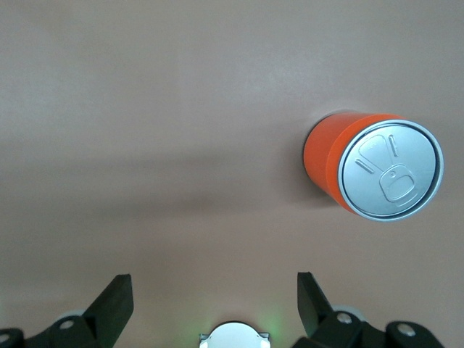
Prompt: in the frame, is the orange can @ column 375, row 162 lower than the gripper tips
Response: No.

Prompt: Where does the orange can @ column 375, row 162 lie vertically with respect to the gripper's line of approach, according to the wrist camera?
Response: Up: 4.8 centimetres.

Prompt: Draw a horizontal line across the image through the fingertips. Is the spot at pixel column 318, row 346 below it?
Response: Yes.

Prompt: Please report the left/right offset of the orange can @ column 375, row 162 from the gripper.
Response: Right: 23.2 centimetres.

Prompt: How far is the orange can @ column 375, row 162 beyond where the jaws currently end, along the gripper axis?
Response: 27.1 centimetres.

